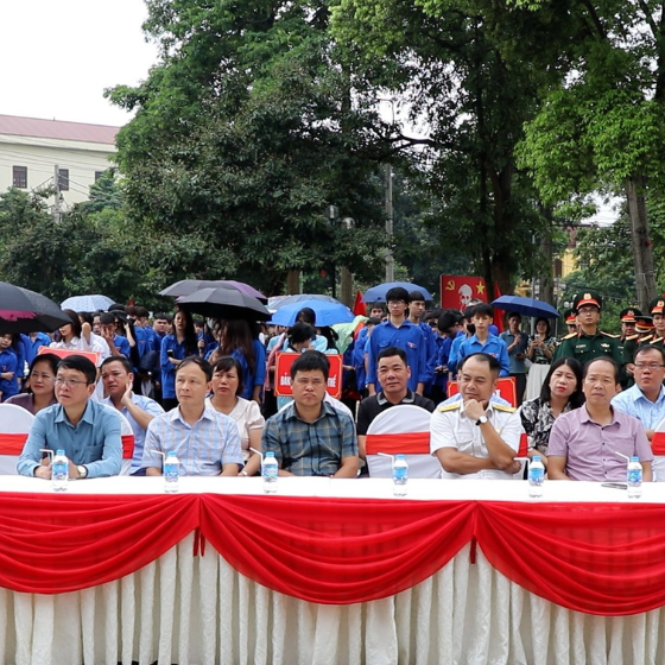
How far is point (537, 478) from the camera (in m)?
4.648
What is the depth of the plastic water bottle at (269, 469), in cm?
474.6
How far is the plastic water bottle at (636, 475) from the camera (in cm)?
467.2
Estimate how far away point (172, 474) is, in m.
4.777
